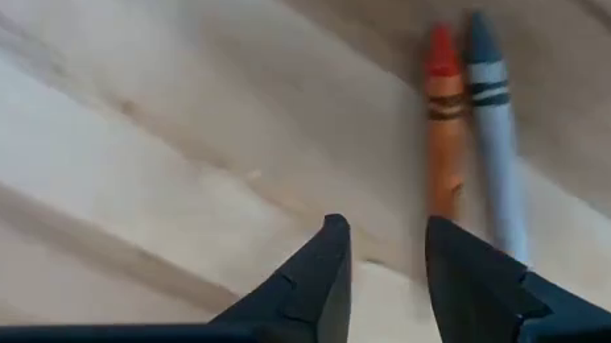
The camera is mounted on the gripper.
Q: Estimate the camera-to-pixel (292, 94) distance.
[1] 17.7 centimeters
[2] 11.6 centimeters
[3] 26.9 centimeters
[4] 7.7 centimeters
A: [2]
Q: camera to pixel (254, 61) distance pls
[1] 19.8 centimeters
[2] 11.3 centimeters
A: [2]
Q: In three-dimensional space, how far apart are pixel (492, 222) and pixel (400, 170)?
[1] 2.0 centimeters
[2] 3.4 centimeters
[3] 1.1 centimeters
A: [2]
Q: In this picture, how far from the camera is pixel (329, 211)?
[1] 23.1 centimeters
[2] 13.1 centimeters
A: [2]
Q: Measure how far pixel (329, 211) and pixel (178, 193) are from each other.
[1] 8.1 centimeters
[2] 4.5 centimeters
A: [2]
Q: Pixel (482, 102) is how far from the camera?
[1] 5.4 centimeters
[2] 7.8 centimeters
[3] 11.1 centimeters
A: [3]
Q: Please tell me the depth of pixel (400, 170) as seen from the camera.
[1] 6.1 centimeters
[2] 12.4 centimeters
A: [2]
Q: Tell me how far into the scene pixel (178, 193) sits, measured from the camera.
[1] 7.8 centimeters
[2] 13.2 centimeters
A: [2]
